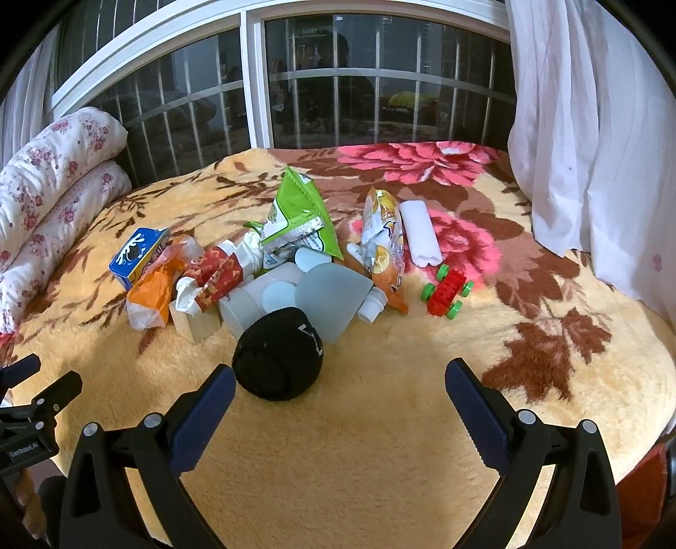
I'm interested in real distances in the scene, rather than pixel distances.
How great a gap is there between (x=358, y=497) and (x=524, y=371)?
15.6 cm

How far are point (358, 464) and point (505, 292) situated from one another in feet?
0.802

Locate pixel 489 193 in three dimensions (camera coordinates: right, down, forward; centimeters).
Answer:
(28.7, -19.2, 41.8)

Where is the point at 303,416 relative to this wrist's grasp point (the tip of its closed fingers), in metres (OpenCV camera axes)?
(-0.025, 0.044, 0.027)

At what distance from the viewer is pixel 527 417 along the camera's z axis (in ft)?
0.199

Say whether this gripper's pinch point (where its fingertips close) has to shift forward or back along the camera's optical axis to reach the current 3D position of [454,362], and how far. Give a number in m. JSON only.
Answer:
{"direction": "back", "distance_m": 0.030}

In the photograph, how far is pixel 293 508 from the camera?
0.107 metres

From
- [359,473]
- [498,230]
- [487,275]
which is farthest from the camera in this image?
[498,230]

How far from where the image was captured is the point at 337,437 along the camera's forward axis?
0.144 m

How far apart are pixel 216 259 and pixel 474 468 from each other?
0.250m

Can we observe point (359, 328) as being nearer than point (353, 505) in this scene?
No

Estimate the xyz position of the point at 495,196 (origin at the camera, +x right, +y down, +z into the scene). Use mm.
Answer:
(300, -187, 415)

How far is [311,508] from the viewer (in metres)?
0.108

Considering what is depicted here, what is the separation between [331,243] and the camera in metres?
0.202

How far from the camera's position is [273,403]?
6.45 inches

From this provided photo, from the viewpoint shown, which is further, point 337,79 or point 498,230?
point 337,79

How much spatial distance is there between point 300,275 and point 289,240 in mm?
35

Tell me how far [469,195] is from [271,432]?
47.0 cm

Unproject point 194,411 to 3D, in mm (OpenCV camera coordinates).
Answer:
(-49, 40, 70)

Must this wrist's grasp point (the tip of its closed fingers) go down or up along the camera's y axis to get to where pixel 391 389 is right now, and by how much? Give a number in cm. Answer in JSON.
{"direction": "down", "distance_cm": 3.1}

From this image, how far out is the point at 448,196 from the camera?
408 mm

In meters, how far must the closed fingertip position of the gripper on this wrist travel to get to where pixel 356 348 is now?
0.082

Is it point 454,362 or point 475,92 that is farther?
point 475,92

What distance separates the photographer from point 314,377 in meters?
0.161

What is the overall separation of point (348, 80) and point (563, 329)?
709 mm

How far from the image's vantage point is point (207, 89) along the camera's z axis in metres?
0.504

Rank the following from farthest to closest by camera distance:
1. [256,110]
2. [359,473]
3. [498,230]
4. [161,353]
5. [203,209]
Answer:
[256,110] > [203,209] > [498,230] > [161,353] > [359,473]
